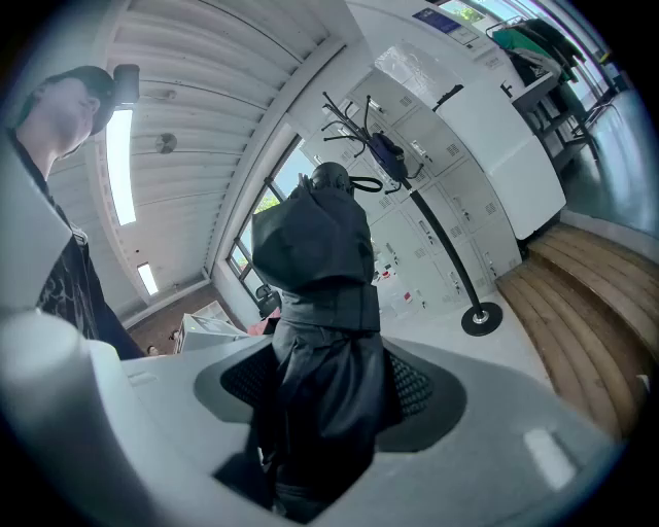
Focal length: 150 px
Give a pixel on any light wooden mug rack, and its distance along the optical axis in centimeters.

No light wooden mug rack visible.

Which object, the rack near (434, 226) or the spot at pixel (223, 359), has more distance to the camera?

rack near (434, 226)

Give the depth of the spot at pixel (411, 174) relative to the camera. Use centimeters. Digits only.

86.7

